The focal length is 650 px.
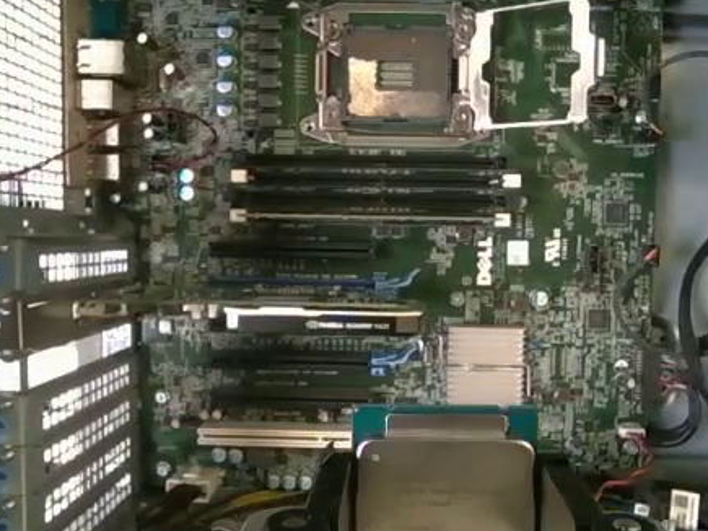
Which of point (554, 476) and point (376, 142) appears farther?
point (376, 142)

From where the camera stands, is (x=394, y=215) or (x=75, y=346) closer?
(x=75, y=346)

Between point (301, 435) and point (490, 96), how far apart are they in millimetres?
209

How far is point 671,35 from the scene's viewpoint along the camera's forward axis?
0.36 metres

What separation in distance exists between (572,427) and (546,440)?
0.02 meters

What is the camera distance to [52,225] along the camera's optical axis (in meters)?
0.31

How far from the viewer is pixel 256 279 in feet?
1.19

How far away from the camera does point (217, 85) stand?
35.1cm

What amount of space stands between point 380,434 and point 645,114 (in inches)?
10.70

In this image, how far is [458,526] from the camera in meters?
0.15

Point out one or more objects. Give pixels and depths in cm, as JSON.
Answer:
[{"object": "cpu", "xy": [441, 518], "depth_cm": 15.2}]

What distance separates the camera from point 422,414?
15.7cm

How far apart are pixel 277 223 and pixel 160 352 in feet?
0.33

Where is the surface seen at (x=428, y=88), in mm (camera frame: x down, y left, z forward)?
(-96, -41, 349)

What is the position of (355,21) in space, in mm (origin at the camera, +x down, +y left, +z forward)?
(-132, -1, 352)

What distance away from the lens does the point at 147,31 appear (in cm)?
36.1

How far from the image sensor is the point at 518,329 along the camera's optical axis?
0.35 m

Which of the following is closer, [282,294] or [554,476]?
[554,476]
